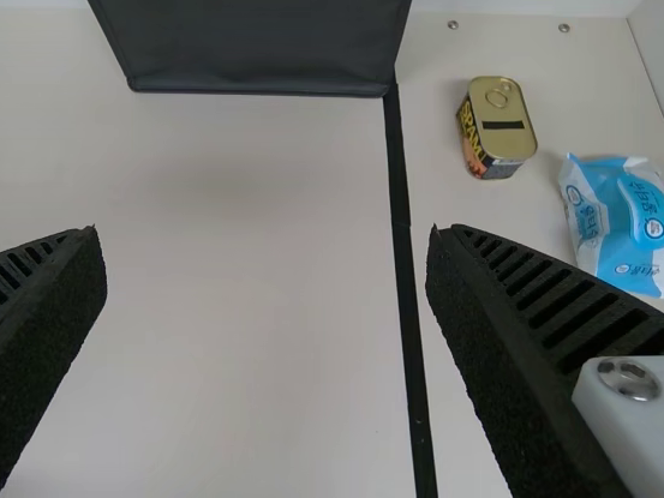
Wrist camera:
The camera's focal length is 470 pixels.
### If a robot told to pick up whichever of the black strip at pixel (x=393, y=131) or the blue-white packet at pixel (x=617, y=204) is on the left grabbed the wrong one, which did it grab?
the blue-white packet

### If the blue-white packet at pixel (x=617, y=204) and the black strip traded places, would the blue-white packet at pixel (x=617, y=204) end up to the left or right of the black strip?
left

### Which side should I shove the dark bag at pixel (x=207, y=6) from, left or right, so it slides out of the frame across the closer side edge?
right

